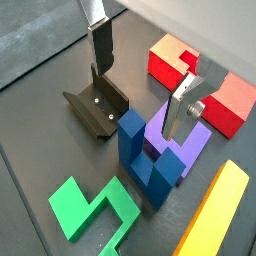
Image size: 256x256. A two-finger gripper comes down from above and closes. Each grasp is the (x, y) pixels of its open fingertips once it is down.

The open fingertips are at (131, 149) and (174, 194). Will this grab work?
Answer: No

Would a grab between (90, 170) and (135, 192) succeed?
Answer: No

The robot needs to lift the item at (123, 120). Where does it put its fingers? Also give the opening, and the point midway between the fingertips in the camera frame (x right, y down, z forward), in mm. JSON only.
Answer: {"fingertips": [[117, 161], [149, 123]], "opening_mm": 74, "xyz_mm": [15, 16, 247]}

